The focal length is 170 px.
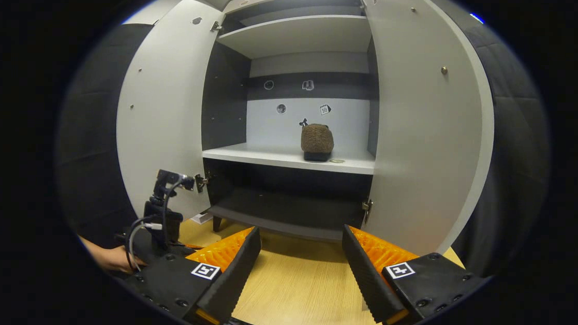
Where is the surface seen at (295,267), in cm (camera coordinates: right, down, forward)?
(1.0, 31.8, 36.2)

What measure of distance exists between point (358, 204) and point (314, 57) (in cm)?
63.0

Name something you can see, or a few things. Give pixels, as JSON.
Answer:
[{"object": "wooden floor", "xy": [300, 290]}]

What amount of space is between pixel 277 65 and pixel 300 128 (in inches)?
12.33

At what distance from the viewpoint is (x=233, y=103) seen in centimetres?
55.7

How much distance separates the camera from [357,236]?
11.8 centimetres

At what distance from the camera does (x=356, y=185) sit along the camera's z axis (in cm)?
55.0

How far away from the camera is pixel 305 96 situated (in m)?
0.57

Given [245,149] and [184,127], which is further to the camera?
[245,149]

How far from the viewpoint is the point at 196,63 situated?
1.100 feet

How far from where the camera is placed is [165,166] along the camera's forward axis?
1.078ft

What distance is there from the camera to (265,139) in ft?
2.17

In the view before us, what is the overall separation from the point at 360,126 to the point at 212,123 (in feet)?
1.63

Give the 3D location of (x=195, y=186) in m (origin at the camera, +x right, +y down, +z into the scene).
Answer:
(-0.271, 0.079, 0.423)

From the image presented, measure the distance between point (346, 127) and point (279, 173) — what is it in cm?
31.6

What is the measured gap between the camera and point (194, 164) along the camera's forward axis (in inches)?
16.54

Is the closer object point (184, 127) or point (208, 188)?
point (184, 127)

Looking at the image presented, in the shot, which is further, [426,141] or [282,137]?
[282,137]
